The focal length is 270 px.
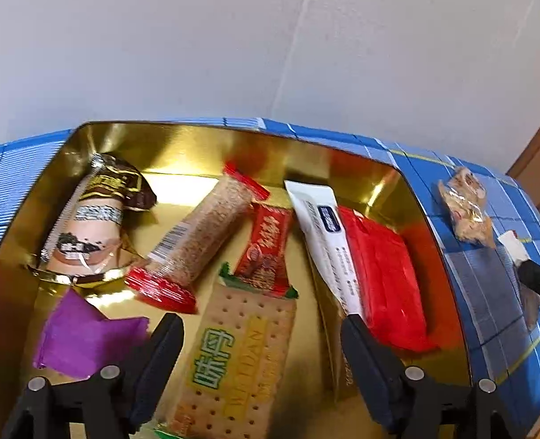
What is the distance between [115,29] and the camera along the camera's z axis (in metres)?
0.194

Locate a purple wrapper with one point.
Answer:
(85,336)

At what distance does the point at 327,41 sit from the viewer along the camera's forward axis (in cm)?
26.7

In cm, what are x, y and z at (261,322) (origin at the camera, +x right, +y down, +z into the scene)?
(-0.4, 5.4, 13.7)

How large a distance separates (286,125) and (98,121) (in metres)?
0.207

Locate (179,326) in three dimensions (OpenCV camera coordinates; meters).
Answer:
(-0.035, 0.042, 0.097)

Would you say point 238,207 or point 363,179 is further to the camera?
point 363,179

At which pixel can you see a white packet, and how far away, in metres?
(323, 236), 0.190 metres

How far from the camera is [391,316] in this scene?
0.488 feet

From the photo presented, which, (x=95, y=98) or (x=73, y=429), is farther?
(x=95, y=98)

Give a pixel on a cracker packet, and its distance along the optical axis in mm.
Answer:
(237, 378), 115 mm

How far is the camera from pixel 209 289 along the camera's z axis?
164 mm

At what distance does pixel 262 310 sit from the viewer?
0.463ft

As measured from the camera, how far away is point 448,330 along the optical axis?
5.40 inches

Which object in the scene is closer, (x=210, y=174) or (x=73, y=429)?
(x=73, y=429)

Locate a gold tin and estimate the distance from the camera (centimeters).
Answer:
(192, 145), 20.1 centimeters

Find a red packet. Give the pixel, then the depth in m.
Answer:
(388, 281), 0.166 m

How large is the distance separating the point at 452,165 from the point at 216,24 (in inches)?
16.43

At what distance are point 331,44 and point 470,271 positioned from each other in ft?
0.998

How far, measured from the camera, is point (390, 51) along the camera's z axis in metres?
0.285

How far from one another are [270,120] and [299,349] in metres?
0.245

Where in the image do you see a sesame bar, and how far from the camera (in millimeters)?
(203, 236), 161 millimeters

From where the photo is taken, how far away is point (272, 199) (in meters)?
0.221
